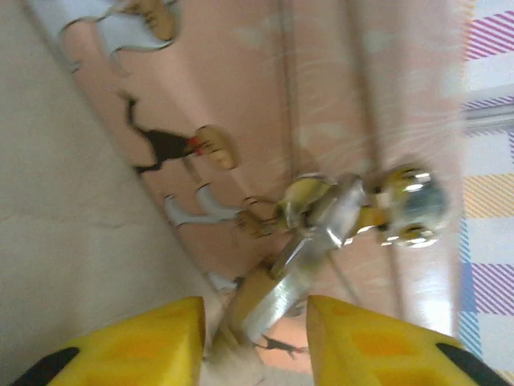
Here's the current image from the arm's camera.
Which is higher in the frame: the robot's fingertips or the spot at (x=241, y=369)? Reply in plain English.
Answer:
The robot's fingertips are higher in the frame.
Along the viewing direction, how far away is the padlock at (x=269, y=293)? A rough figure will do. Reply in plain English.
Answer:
The estimated depth of the padlock at (x=269, y=293) from the camera is 95 mm.
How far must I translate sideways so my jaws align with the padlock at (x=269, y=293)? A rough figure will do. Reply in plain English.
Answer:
The lateral move that lines the hand up with the padlock at (x=269, y=293) is 4 mm right.
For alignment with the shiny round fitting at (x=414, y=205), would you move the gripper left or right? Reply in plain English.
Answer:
To bring the tool in line with the shiny round fitting at (x=414, y=205), nudge it right.
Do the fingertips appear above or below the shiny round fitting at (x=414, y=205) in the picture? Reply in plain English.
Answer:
The fingertips appear below the shiny round fitting at (x=414, y=205) in the picture.
